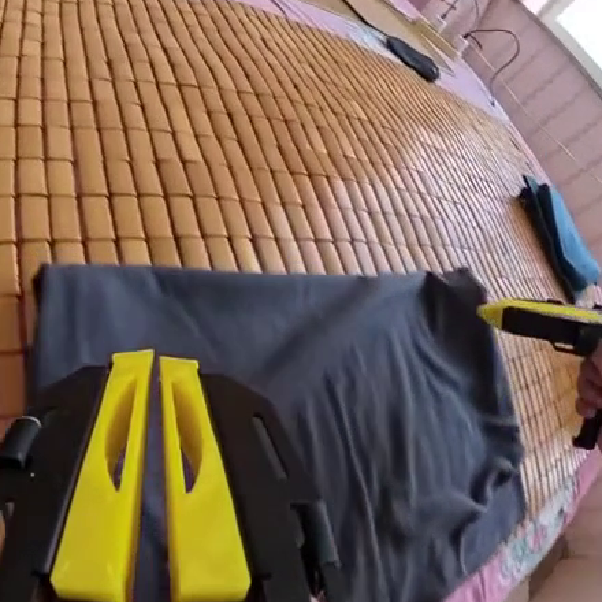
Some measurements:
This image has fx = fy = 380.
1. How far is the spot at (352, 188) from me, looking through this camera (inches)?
About 18.6 inches
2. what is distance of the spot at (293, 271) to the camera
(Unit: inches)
About 14.2 inches
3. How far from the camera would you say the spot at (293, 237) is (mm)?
About 380 millimeters
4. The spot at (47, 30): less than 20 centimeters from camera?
No
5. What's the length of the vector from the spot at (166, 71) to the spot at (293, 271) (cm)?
About 28.1 centimeters
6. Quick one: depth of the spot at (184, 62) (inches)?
About 16.5 inches
